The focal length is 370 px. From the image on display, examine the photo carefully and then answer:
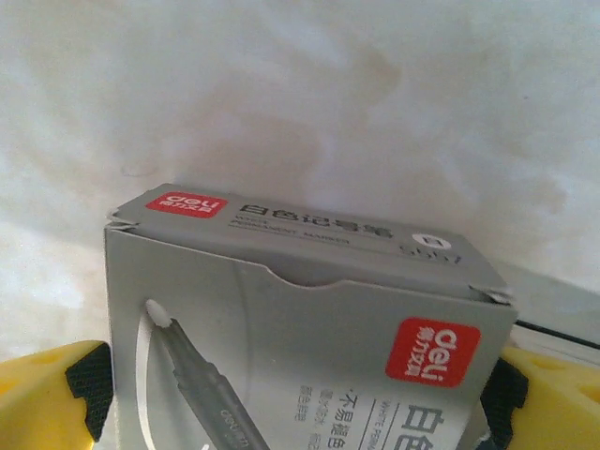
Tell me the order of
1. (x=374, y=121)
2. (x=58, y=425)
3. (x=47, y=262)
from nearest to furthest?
(x=58, y=425) < (x=374, y=121) < (x=47, y=262)

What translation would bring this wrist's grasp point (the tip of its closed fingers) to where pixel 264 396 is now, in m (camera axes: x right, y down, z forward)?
(-0.008, 0.005, -0.008)

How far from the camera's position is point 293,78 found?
0.09 meters

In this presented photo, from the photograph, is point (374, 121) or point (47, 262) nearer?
point (374, 121)

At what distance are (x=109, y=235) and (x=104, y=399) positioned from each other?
4.5 centimetres

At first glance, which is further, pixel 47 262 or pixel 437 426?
pixel 47 262

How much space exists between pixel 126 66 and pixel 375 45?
6.5cm

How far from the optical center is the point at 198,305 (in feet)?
0.26

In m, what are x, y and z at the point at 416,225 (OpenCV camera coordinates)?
(0.034, -0.001, 0.103)

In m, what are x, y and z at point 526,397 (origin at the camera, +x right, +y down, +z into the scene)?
(0.049, 0.035, 0.076)

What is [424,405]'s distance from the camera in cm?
8.2

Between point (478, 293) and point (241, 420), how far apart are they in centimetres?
6.0

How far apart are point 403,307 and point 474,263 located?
0.02 meters

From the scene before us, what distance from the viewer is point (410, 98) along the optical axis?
0.299 ft

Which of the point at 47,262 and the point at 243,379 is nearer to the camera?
the point at 243,379

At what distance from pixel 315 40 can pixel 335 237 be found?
0.157 ft

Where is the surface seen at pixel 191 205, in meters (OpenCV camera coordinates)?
(-0.025, -0.005, 0.091)

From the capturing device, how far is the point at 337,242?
3.29 inches

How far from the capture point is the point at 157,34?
93mm

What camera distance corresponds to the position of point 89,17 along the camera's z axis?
0.09m

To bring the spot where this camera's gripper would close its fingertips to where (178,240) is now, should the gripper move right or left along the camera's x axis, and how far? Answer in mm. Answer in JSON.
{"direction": "left", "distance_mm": 24}

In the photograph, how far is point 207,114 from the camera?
9.9 cm

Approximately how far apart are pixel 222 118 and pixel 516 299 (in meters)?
0.10

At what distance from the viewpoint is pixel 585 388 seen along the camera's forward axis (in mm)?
70

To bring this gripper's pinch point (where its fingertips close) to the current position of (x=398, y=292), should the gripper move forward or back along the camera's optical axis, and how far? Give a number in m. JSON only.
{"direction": "back", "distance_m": 0.021}

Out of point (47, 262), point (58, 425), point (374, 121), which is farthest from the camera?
point (47, 262)

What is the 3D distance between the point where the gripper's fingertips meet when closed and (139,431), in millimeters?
45
